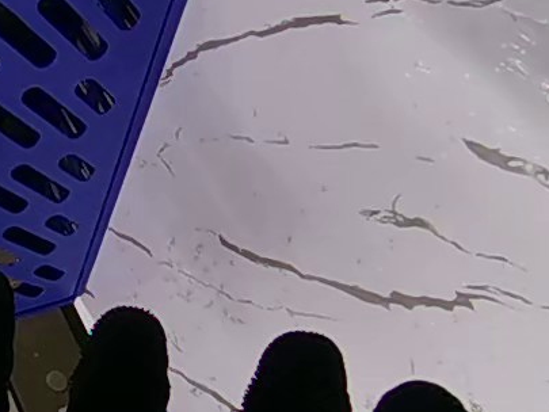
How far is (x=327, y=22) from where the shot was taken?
25.9 cm

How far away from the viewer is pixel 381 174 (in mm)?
255

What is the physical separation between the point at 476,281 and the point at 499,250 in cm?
1.2

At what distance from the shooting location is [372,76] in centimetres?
25.0

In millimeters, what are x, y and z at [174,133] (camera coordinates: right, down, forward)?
(-47, -33, 343)

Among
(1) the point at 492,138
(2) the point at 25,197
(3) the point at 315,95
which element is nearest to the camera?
(1) the point at 492,138

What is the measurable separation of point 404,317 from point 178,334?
152mm

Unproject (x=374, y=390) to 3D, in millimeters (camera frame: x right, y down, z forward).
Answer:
(34, 66, 276)

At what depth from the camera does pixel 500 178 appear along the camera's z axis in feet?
0.731

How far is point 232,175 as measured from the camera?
12.38 inches

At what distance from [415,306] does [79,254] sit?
0.229 meters

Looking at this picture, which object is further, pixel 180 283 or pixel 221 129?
pixel 180 283

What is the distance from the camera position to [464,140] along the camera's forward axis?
229 millimetres

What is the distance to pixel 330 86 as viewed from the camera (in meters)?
0.264

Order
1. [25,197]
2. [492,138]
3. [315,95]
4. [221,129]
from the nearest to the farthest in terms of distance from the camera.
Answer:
[492,138], [315,95], [221,129], [25,197]

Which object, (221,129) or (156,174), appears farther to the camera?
(156,174)

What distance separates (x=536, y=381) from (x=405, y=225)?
0.058 metres

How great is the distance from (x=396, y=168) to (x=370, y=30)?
0.140 feet

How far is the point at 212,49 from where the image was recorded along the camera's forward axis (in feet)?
1.014

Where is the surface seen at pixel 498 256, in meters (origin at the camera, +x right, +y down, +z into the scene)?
(0.059, 0.015, 0.228)

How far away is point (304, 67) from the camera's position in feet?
0.888
